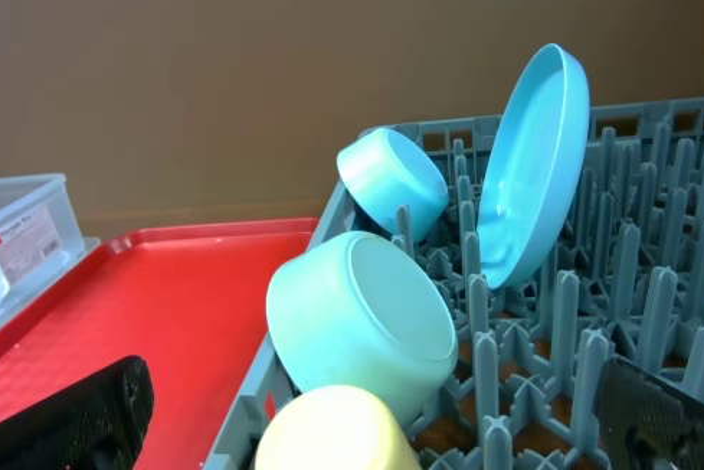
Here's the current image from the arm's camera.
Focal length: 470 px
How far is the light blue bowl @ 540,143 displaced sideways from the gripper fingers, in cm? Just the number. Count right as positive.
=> 13.5
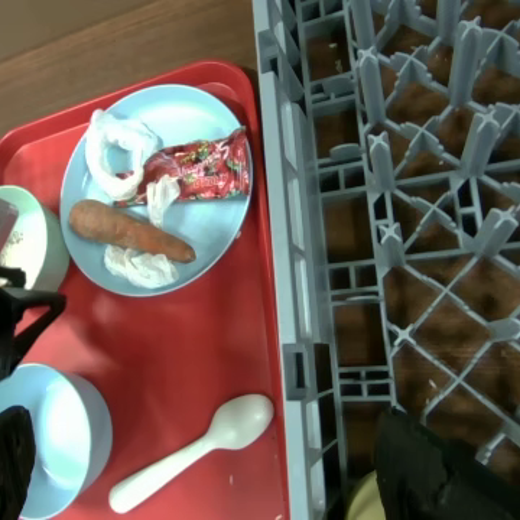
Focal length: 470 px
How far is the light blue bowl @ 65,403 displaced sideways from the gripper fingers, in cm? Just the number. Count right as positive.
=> -11.8
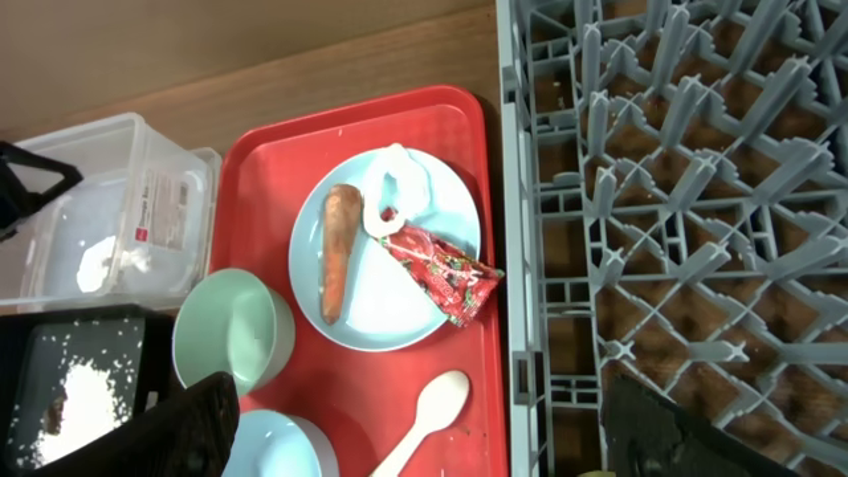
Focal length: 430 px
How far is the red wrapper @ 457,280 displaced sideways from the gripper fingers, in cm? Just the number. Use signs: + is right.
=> 2.8
